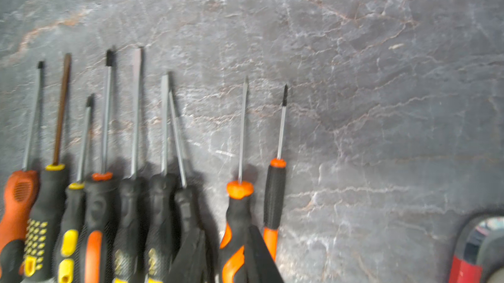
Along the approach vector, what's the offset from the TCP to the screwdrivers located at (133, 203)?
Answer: 6.0 cm.
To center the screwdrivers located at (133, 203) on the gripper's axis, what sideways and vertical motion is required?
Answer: 7.1 cm left, 3.8 cm down.
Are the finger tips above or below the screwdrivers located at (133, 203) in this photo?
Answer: Below.
